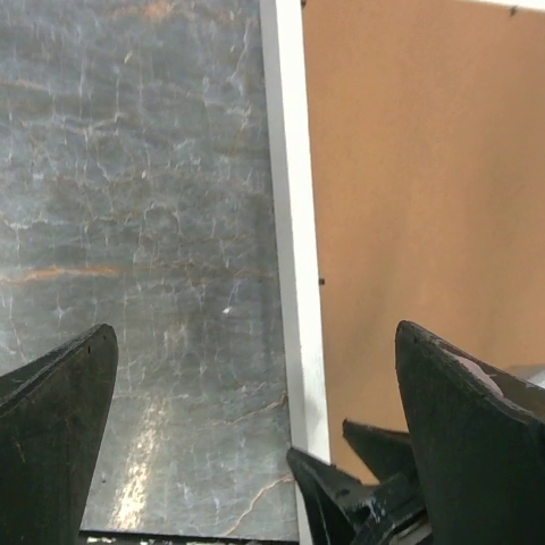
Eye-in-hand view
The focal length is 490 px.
- left or right the thin brown backing board located at (449, 78): right
- gripper advance to level with the thin brown backing board located at (449, 78): 287 mm
